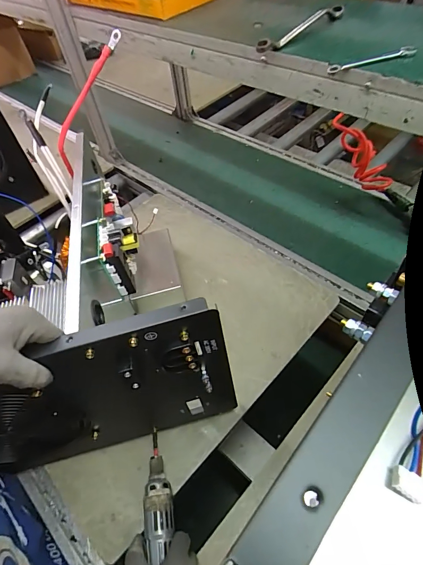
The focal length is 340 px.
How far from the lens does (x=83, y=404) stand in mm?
448

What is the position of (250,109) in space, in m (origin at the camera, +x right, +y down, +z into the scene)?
(0.159, -0.714, 1.398)

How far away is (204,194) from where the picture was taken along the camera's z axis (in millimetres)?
996

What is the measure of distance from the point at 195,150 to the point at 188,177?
0.140 meters

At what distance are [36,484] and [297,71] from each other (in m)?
0.778

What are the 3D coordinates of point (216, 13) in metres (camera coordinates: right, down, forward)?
(0.009, -0.555, 0.700)

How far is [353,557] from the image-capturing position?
0.717 feet

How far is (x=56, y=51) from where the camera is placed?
173.6cm

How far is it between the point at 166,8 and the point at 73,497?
0.918m

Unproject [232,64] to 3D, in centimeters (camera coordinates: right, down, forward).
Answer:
(3.8, -39.4, 61.2)

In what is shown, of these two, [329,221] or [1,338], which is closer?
[1,338]

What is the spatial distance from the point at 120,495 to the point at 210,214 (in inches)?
26.13

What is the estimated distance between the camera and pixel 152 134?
1.214 meters

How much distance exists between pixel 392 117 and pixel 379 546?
1.604ft

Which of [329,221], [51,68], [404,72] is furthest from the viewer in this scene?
[51,68]

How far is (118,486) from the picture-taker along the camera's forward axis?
53.1 centimetres

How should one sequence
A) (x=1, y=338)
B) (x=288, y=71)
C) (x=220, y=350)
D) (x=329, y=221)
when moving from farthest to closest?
1. (x=329, y=221)
2. (x=288, y=71)
3. (x=220, y=350)
4. (x=1, y=338)

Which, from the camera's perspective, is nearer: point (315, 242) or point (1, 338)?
point (1, 338)

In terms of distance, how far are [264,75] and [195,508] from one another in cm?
72.0

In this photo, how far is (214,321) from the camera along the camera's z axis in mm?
366

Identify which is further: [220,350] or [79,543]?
[79,543]

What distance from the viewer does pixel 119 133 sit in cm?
124.0

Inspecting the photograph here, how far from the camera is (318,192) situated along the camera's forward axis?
95.2cm
